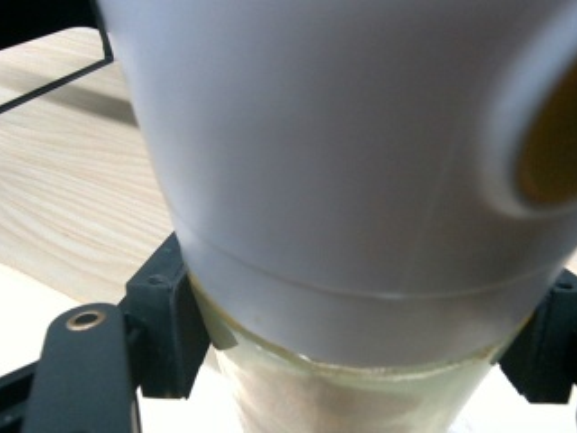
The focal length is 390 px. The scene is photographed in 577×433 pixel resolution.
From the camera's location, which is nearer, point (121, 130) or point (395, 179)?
point (395, 179)

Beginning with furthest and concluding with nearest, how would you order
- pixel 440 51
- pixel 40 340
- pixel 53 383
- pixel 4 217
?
1. pixel 4 217
2. pixel 40 340
3. pixel 53 383
4. pixel 440 51

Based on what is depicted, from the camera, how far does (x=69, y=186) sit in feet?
1.134

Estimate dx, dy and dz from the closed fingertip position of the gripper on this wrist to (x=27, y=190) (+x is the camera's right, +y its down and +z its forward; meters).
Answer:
(-0.236, -0.031, 0.229)

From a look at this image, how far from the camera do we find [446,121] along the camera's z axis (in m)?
0.037

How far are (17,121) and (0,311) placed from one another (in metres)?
0.249

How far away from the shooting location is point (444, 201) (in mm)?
43

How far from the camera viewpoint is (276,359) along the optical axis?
7.0 centimetres

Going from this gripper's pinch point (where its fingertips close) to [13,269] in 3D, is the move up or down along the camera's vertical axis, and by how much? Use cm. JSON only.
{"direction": "down", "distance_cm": 2.9}

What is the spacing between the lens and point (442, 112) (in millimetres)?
37

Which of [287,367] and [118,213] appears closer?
[287,367]

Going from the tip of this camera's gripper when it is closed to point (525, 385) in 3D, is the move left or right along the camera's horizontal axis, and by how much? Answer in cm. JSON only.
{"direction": "right", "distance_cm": 3.5}

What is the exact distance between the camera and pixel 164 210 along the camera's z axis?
0.330 m

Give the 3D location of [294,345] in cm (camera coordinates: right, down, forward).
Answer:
(0.1, 2.1, 6.4)

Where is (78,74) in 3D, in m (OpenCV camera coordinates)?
(-0.264, -0.179, 0.503)

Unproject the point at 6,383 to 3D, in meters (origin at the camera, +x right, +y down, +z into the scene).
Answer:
(-0.045, 0.027, 0.064)

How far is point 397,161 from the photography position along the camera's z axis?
40 mm

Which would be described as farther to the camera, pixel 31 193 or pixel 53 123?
pixel 53 123

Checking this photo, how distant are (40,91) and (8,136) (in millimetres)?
98

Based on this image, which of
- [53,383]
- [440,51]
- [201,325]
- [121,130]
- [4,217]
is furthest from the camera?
[121,130]

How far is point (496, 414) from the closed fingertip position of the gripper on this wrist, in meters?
0.179

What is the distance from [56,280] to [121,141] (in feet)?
0.563

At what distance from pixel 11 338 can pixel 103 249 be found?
79mm

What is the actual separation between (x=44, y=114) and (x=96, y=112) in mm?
53

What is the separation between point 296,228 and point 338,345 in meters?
0.024

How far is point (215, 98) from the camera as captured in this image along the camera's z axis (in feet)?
0.135

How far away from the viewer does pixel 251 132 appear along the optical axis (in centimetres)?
4.2
